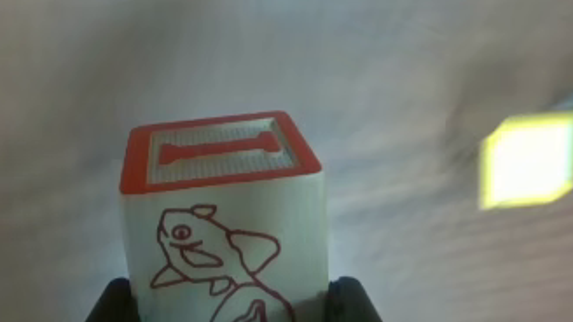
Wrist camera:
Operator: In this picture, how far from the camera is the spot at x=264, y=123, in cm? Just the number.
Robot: 10.4
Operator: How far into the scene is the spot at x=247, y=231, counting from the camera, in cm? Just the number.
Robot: 8.5
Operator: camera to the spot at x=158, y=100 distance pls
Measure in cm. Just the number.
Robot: 20.6
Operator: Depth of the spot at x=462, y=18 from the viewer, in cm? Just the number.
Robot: 20.9
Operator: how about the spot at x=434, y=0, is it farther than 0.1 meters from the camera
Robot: yes
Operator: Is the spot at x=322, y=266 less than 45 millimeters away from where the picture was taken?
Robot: no
